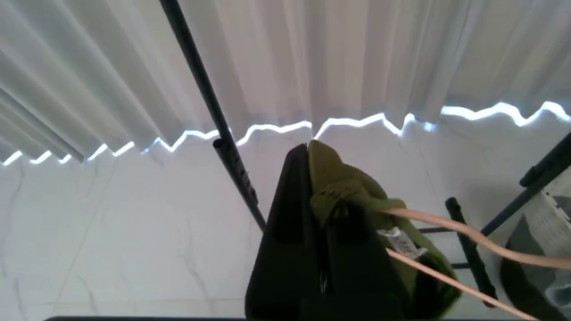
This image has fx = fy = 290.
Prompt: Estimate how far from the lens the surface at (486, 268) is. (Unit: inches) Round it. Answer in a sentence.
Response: The estimated depth of the surface at (486, 268) from the camera is 42in.

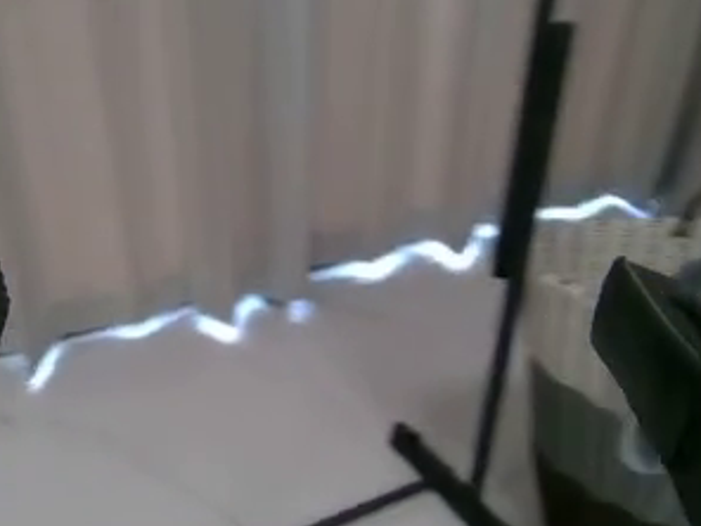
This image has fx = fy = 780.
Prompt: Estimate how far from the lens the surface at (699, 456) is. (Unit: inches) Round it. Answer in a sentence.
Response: The estimated depth of the surface at (699, 456) from the camera is 7in.

